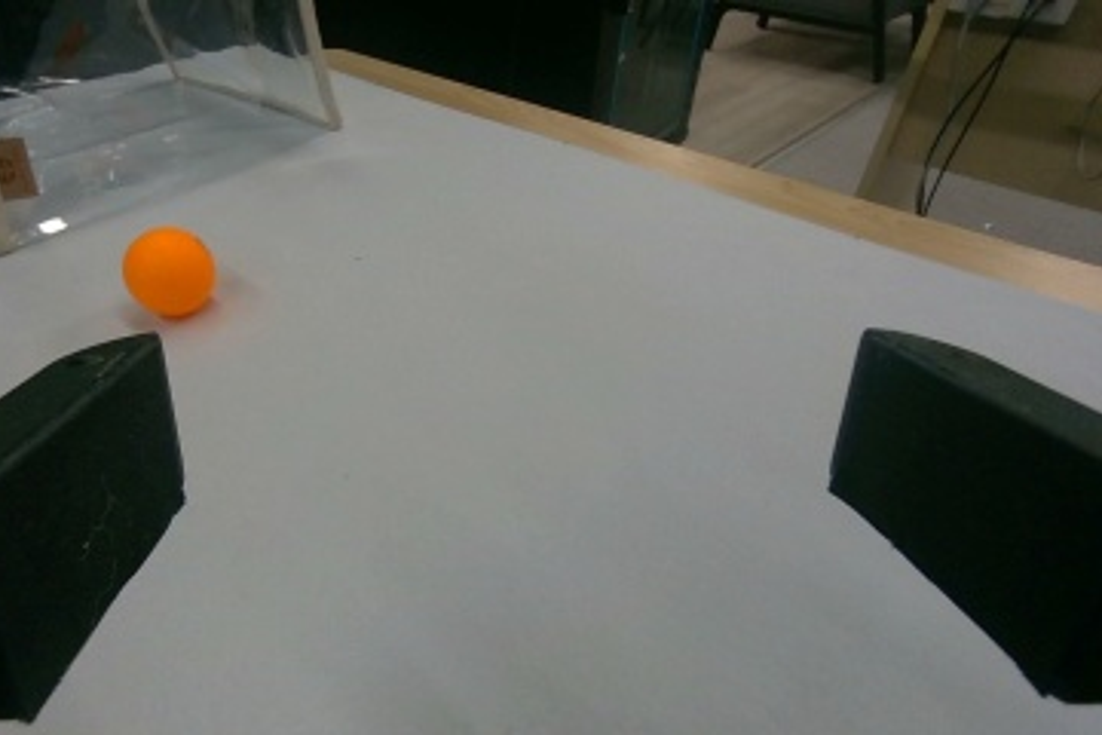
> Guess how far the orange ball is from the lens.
29.4 centimetres
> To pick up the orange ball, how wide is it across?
3.8 centimetres
